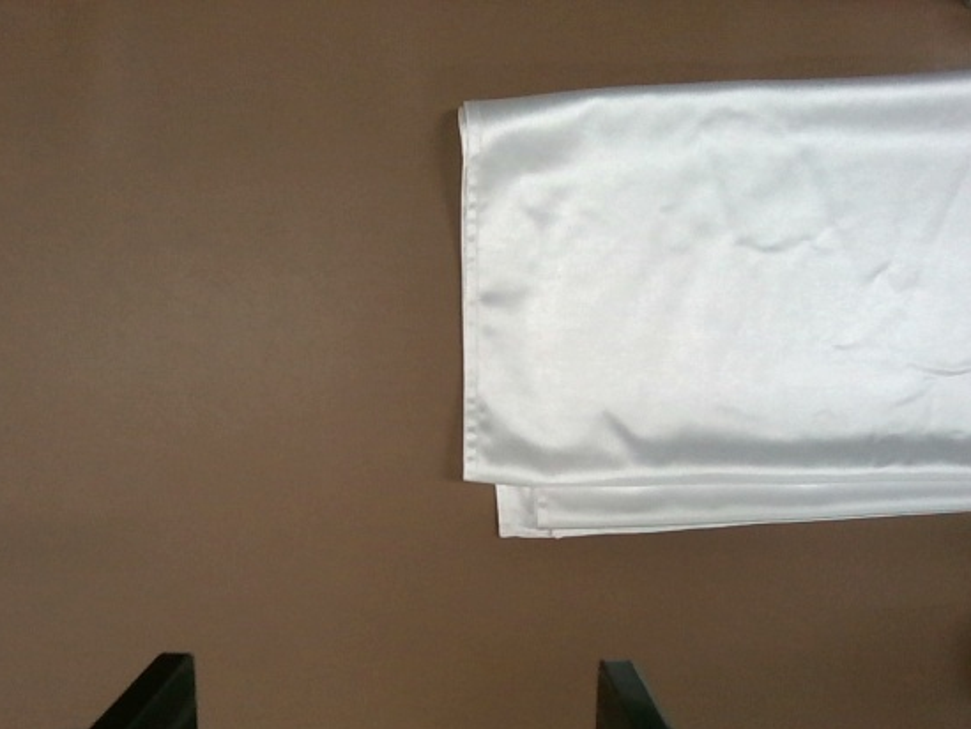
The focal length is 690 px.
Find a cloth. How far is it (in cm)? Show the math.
Location: (731, 283)
Endpoints: (722, 84), (744, 522)
Size in the image = √((744 - 722)² + (522 - 84)²) = 439 px
Physical size ≈ 35.8 cm
Depth = focal length · physical size / size in the image = 690 · 35.8 / 439 = 56.3 cm
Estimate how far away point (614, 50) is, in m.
0.55
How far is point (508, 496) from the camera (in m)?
0.58
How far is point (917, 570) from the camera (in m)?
0.59
